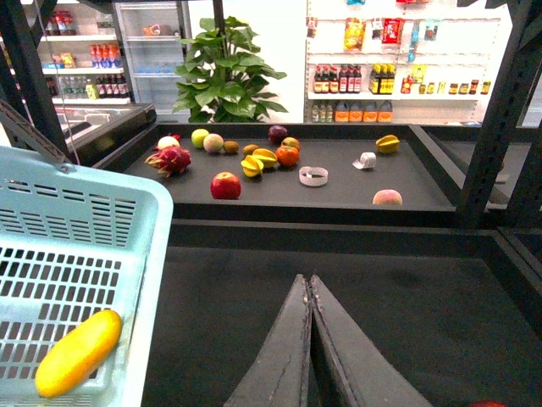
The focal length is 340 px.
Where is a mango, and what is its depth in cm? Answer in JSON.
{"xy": [78, 351], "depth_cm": 41.8}
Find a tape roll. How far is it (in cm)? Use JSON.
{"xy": [313, 175], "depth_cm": 117.1}
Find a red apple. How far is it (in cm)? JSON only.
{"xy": [226, 184], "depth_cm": 102.5}
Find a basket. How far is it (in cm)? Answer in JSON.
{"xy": [75, 220], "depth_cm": 45.8}
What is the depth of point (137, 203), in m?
0.428
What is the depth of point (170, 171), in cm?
120.9
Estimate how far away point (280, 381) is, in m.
0.061
